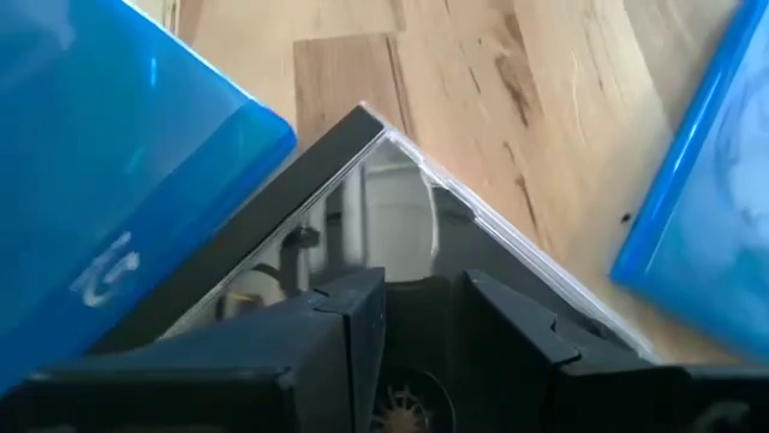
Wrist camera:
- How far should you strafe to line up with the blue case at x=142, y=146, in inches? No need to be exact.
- Left 4 in
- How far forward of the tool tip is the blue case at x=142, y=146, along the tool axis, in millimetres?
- Around 35 mm
